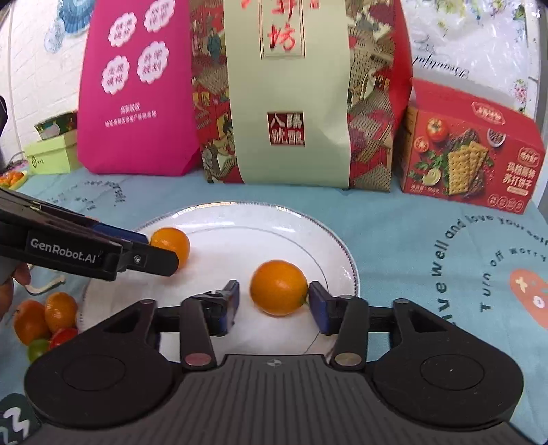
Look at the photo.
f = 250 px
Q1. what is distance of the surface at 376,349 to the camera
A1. About 132 millimetres.

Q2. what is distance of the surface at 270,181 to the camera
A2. About 330 millimetres.

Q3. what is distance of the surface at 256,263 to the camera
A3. About 211 millimetres.

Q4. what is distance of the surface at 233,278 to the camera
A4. About 198 millimetres.

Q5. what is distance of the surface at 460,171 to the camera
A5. About 259 millimetres.

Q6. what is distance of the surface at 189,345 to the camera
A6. About 62 millimetres.

